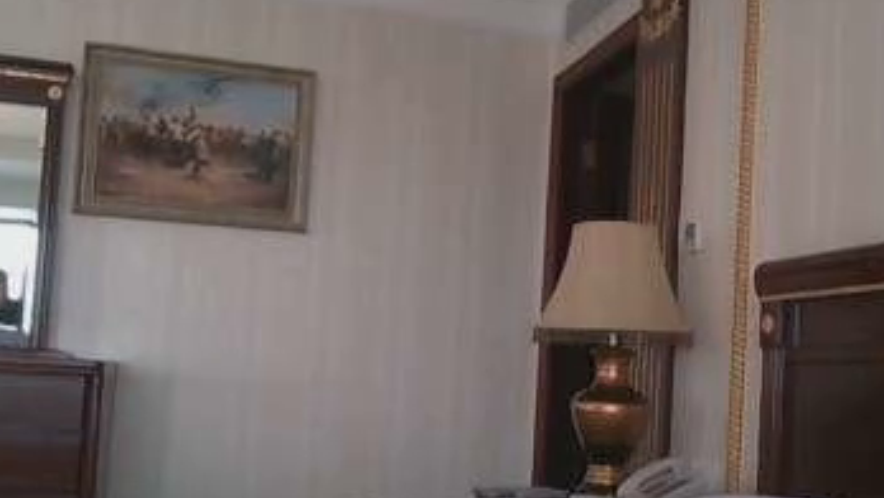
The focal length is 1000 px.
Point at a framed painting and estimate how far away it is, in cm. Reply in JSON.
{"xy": [186, 141], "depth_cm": 355.1}
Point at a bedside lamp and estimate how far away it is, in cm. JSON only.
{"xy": [610, 301], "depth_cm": 256.1}
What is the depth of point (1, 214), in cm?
332.9
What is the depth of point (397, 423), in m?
3.766
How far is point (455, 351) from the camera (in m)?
3.849
